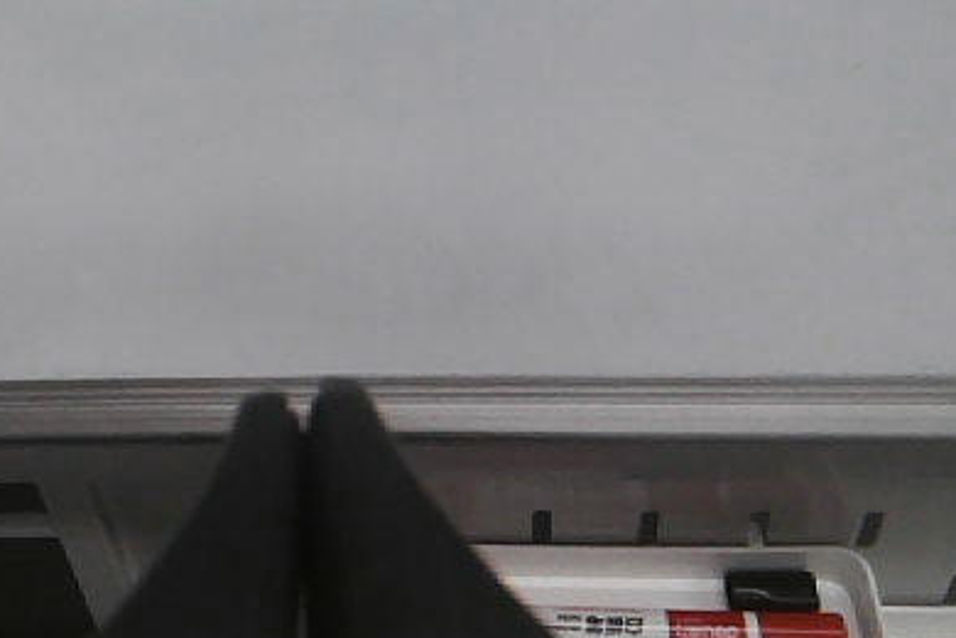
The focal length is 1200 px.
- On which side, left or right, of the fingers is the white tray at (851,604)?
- Right.
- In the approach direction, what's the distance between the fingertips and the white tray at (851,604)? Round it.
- About 0.26 meters.
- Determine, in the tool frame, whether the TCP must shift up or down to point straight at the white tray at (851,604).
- Down.
